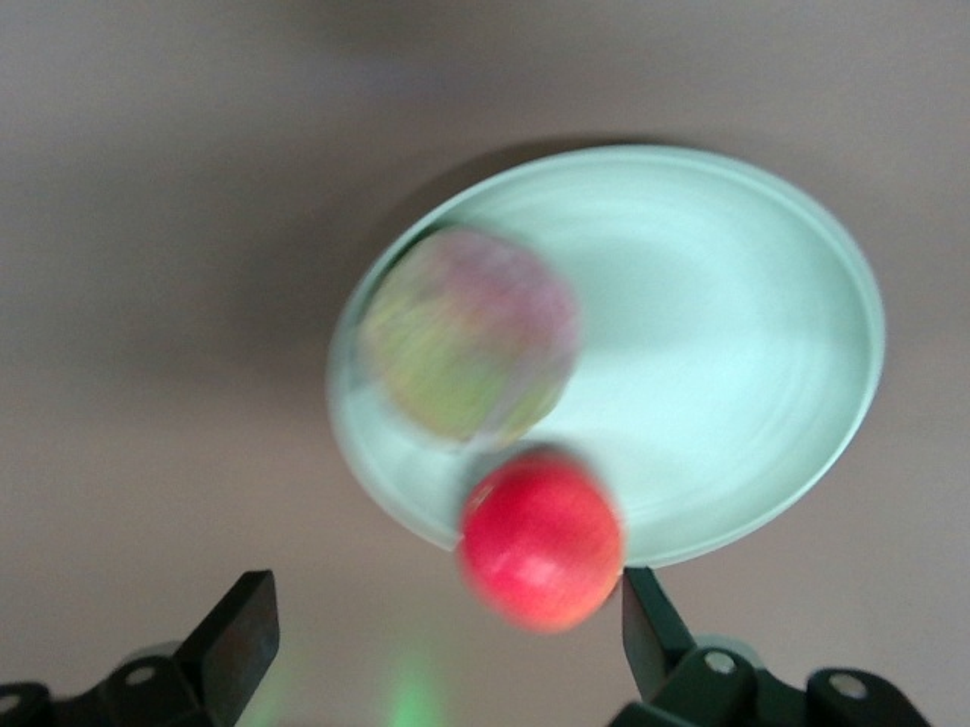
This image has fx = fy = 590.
<question>Is the breadth of the round red apple located at 540,546 smaller than 1.6 inches?</question>
<answer>No</answer>
<question>depth of the round red apple located at 540,546
I need it in inches.</question>
<answer>~10.0 inches</answer>
<question>From the camera, how far is the round pale mint-green plate located at 722,385 (inches)?</question>
<answer>~10.4 inches</answer>
<question>What's the straight distance from the round pale mint-green plate located at 722,385 over to the round red apple located at 540,546 (inches)?</question>
<answer>~4.3 inches</answer>
